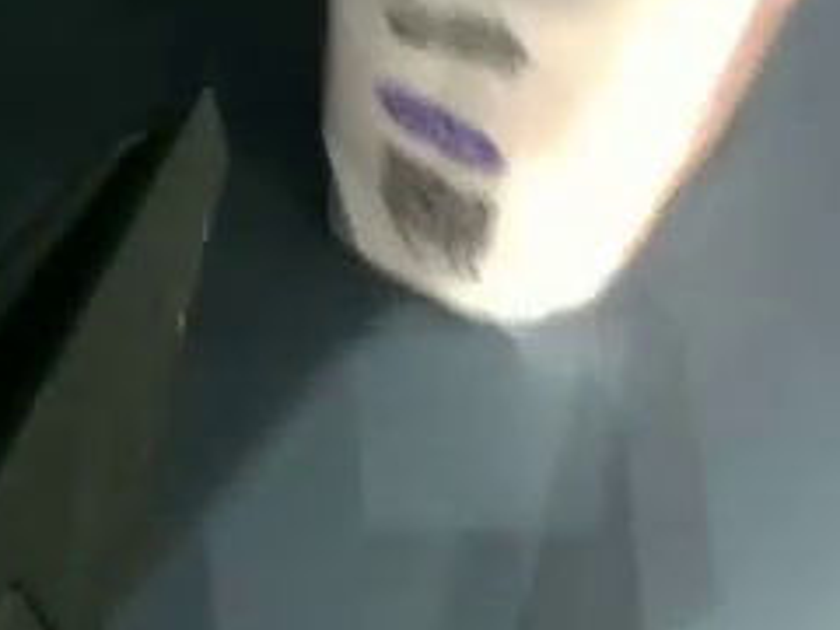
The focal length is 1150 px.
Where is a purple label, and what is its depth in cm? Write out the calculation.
Pixel: (428, 120)
Edge pixels: (379, 92), (501, 162)
Size in the image = sqrt((501 - 379)**2 + (162 - 92)**2) = 141 px
Real size ~ 2.4 cm
Distance from the camera = focal length * real size / size in the image = 1150 * 2.4 / 141 = 19.6 cm
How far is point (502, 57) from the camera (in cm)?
17.5
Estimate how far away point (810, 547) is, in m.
0.237
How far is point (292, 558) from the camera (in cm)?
23.2
